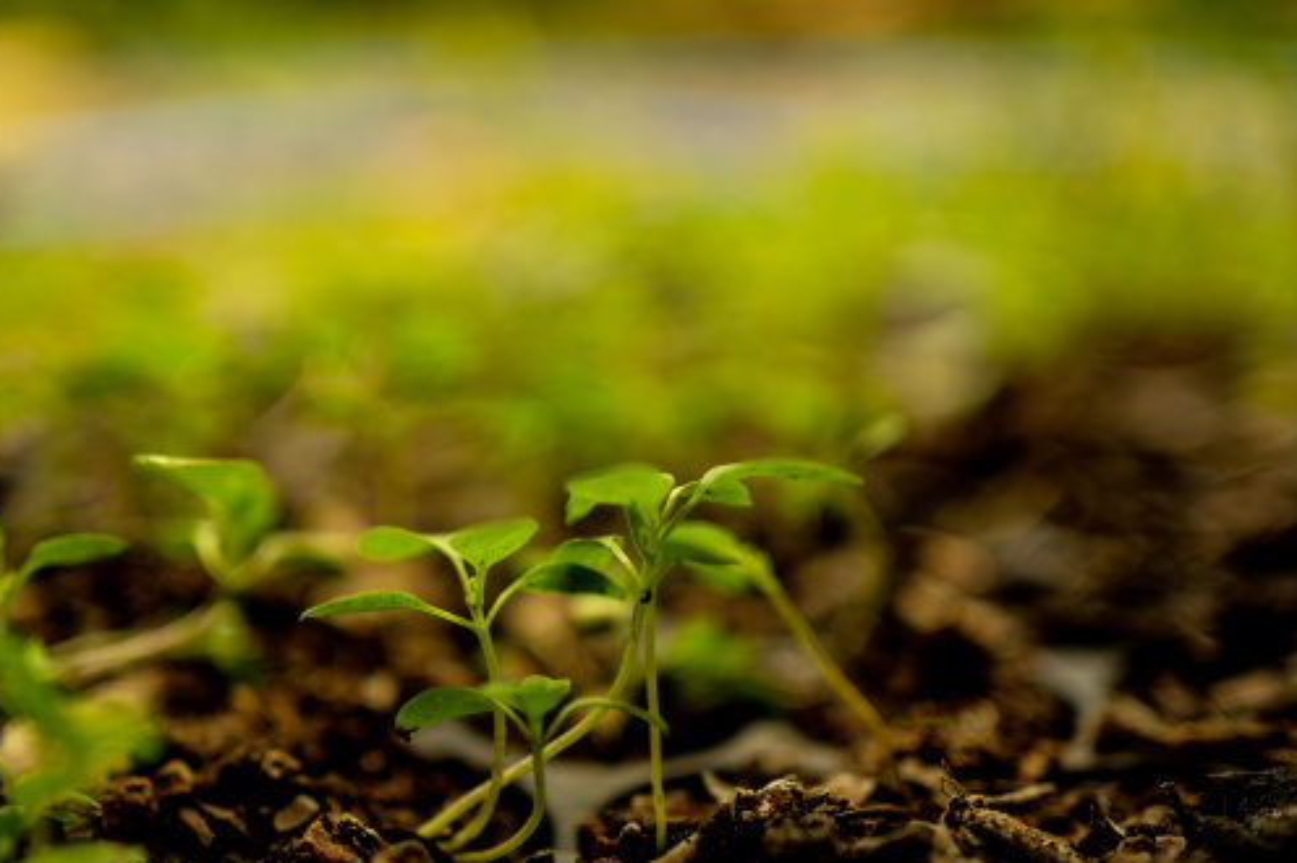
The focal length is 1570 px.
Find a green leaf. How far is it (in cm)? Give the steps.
Position in the image: (777, 472)
Opposite edges: (704, 474), (856, 474)
Span in the image = 856 - 704 = 152 px
Physical span: about 1.6 cm
Depth = focal length * physical span / span in the image = 1570 * 1.6 / 152 = 16.5 cm
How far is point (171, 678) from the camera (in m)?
0.222
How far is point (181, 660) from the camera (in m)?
0.227
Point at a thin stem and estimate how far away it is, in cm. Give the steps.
Position in the image: (655, 712)
Opposite edges: (649, 589), (662, 851)
Span in the image = sqrt((662 - 649)^2 + (851 - 589)^2) = 262 px
Physical span: about 2.9 cm
Depth = focal length * physical span / span in the image = 1570 * 2.9 / 262 = 17.4 cm
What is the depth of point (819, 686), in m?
0.230
